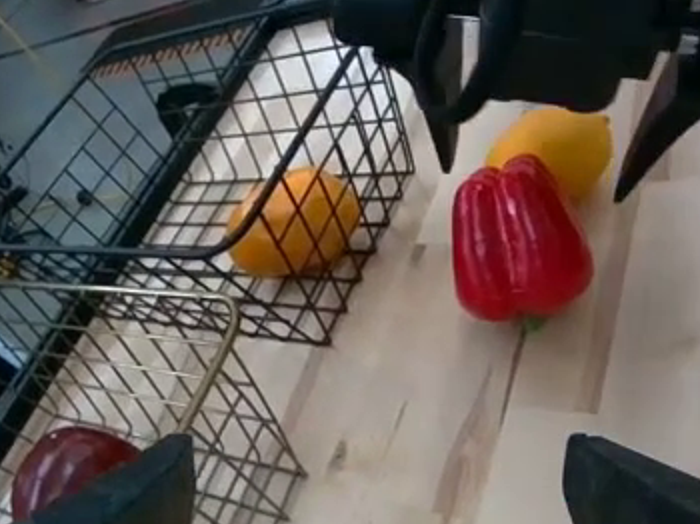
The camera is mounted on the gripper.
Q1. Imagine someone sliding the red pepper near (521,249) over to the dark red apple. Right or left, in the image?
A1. left

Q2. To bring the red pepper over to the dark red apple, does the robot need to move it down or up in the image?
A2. down

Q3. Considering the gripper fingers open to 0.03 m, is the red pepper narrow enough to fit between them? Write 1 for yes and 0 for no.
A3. 0

